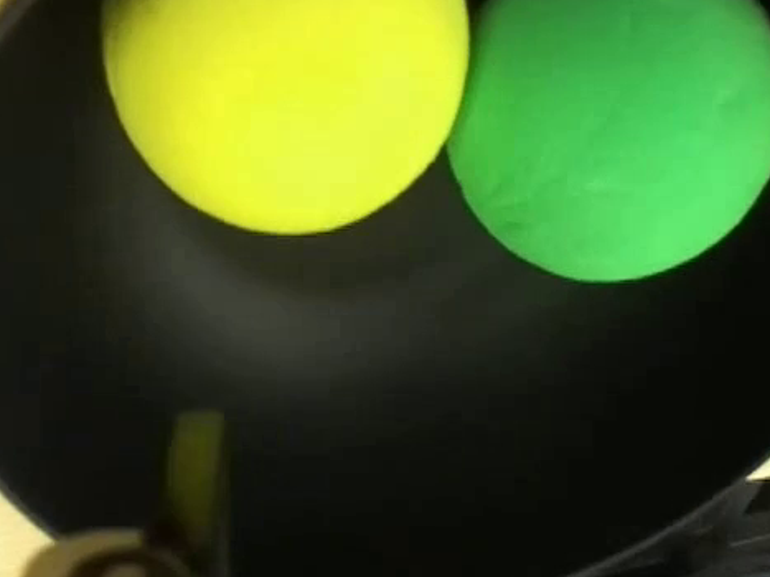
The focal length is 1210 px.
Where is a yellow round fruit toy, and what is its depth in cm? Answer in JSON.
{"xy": [282, 2], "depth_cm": 17.8}
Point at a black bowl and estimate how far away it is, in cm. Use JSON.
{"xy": [495, 419], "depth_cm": 27.7}
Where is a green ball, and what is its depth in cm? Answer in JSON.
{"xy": [627, 106], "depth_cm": 19.6}
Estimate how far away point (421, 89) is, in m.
0.189
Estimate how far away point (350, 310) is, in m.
0.273
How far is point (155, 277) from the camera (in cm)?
24.8
